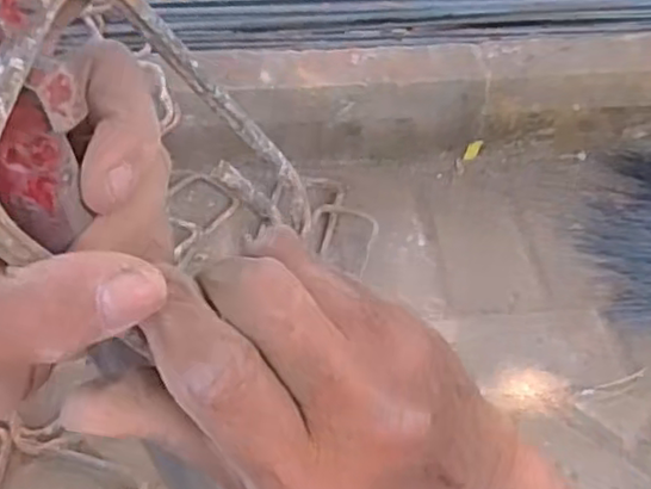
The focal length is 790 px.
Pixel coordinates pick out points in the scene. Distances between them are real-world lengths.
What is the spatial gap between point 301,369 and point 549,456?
1.849ft

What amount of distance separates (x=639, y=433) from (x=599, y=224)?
246 mm

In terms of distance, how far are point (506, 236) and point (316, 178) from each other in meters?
0.220

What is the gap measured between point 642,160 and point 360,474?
0.792 metres

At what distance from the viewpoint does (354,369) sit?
0.211m

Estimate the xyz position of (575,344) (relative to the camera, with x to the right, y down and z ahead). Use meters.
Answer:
(0.243, 0.097, 0.777)

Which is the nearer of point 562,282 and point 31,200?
point 31,200

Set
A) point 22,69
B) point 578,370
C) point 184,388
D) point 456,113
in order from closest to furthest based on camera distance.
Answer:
point 22,69 → point 184,388 → point 578,370 → point 456,113

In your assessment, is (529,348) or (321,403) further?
(529,348)

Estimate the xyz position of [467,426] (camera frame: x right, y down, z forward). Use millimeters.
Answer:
(46, 59, 258)

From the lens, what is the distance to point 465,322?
794 mm

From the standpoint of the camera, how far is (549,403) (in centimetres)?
74.2

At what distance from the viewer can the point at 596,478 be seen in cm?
68.8

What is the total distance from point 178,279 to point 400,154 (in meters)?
0.705

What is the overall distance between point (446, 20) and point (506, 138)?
15.9cm

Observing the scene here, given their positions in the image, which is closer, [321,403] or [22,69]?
[22,69]

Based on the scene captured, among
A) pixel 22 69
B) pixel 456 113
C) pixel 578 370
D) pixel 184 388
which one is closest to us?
pixel 22 69

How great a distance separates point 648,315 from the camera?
791 mm

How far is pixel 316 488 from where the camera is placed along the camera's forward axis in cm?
20.4

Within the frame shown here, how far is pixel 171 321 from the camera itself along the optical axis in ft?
0.692

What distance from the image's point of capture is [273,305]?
0.680 feet

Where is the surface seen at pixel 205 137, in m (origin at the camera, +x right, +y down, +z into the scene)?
(-0.132, -0.117, 0.859)

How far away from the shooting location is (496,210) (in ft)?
2.922
